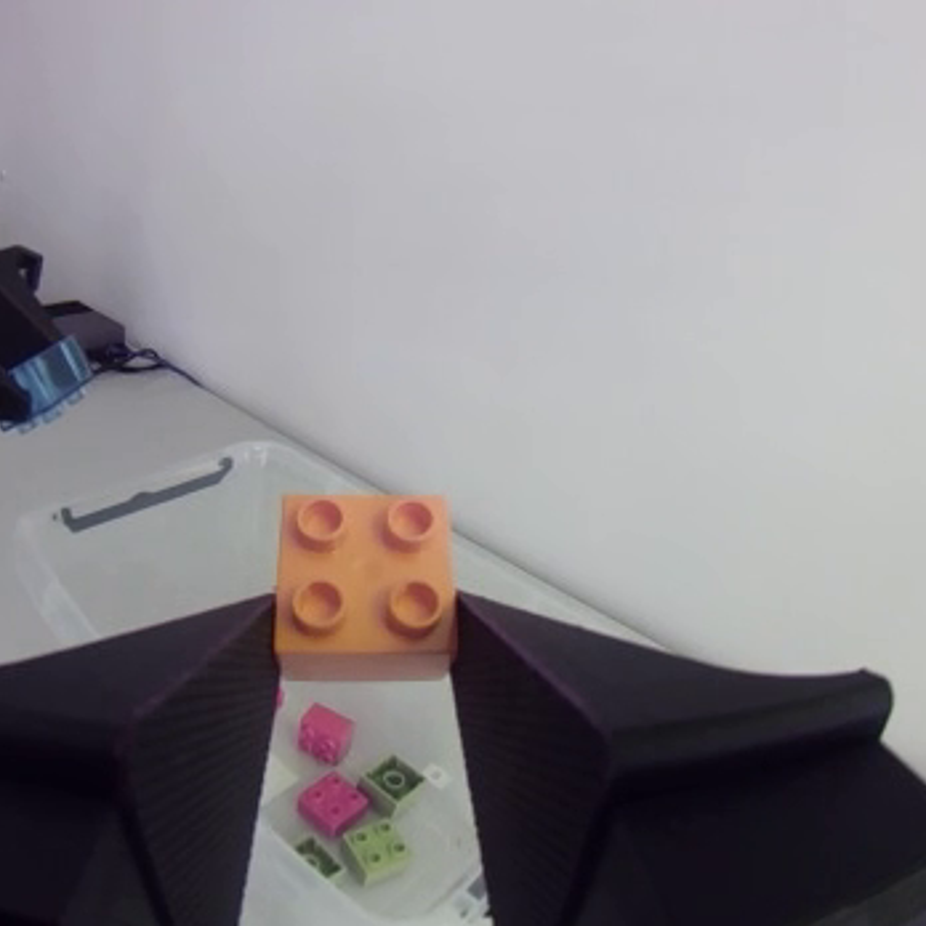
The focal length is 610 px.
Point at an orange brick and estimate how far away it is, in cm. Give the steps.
Pixel: (365, 597)
Endpoints: (364, 496), (364, 677)
Size in pixels = 677 - 496 = 181 px
Physical size ≈ 3.3 cm
Distance from the camera = focal length * physical size / size in pixels = 610 * 3.3 / 181 = 11.1 cm
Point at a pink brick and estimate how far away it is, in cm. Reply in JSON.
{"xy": [331, 802], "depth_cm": 32.0}
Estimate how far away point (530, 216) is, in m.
0.523
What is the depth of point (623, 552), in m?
0.546
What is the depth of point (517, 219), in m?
0.533
